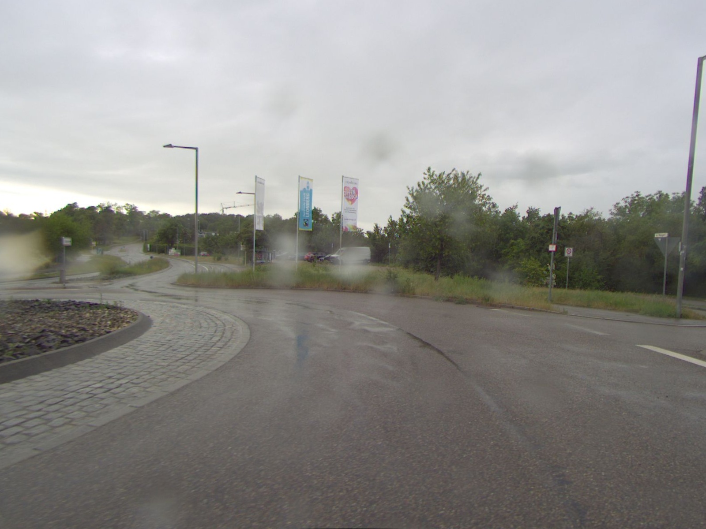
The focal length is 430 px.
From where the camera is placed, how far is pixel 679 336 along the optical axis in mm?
8761

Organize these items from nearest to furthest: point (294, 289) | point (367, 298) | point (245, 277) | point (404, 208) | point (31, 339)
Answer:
point (31, 339), point (367, 298), point (294, 289), point (245, 277), point (404, 208)

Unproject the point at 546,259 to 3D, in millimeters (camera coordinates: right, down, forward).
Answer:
(17782, -470, 39987)

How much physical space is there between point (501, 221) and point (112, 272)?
4366 cm

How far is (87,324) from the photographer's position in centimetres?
759

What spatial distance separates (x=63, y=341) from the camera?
6.24 metres

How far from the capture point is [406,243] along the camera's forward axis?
1817 inches

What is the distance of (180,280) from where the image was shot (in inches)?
1046

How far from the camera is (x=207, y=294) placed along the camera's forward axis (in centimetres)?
2444

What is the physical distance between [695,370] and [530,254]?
36.7 meters

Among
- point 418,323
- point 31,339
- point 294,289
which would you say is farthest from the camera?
point 294,289

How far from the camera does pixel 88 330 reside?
6.94 metres

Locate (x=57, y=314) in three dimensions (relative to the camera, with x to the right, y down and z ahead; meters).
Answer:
(-5.64, 0.93, 8.29)

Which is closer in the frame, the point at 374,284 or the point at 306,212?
the point at 374,284

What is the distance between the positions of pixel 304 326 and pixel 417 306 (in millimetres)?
4517

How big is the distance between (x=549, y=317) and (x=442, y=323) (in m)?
2.92

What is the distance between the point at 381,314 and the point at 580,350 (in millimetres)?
4891

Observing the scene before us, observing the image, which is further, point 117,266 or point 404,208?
point 117,266

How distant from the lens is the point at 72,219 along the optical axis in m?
62.0

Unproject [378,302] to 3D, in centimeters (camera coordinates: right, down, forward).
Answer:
(78, 111, 1327)

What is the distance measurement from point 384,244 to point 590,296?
49811mm

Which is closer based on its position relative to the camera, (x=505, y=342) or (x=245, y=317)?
(x=505, y=342)

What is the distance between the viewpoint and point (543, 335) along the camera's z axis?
8.29 m
